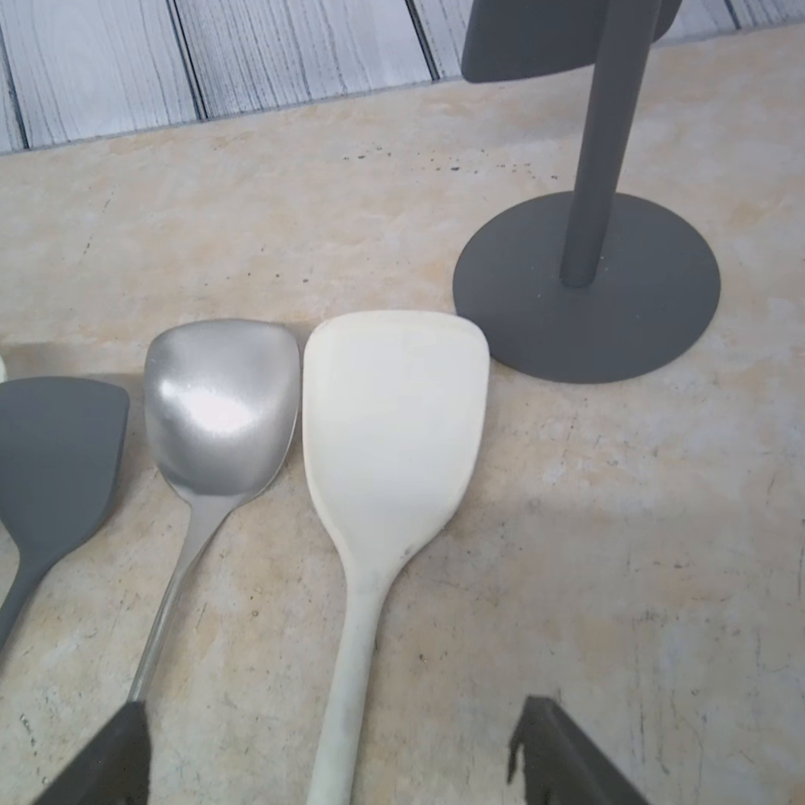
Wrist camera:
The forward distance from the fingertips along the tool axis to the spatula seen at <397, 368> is 161 millimetres.
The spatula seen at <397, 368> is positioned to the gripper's right.
